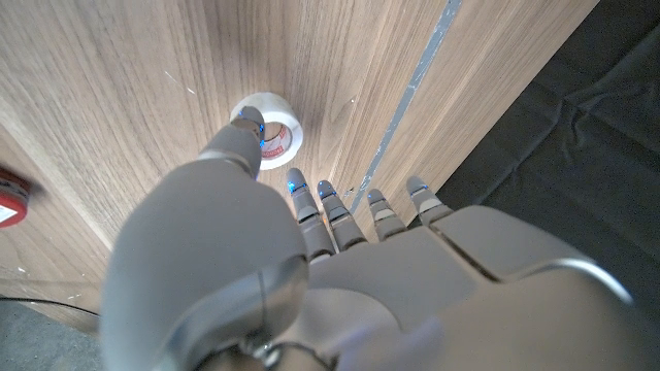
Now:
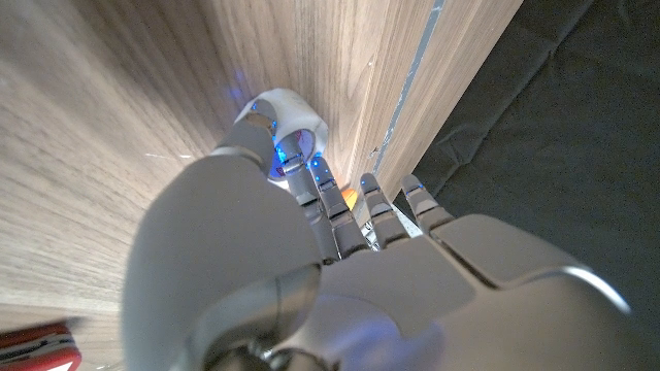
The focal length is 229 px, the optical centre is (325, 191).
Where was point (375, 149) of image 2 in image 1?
[352, 190]
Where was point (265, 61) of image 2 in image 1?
[269, 54]
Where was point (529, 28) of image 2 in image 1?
[499, 144]
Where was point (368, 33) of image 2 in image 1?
[353, 76]
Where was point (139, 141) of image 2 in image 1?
[162, 61]
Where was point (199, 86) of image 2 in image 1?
[218, 45]
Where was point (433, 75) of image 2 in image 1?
[411, 144]
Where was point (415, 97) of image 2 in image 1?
[393, 155]
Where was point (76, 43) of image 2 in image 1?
out of view
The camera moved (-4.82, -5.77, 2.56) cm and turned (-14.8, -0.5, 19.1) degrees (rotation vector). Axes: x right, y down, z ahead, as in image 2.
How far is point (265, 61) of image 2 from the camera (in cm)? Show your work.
Same point in image 1: (269, 54)
Lens distortion: small, but non-square pixels can throw off triangulation
Depth ≈ 13.2 cm
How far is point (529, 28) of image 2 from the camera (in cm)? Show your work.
Same point in image 1: (499, 144)
Lens distortion: small, but non-square pixels can throw off triangulation
Depth ≈ 36.3 cm
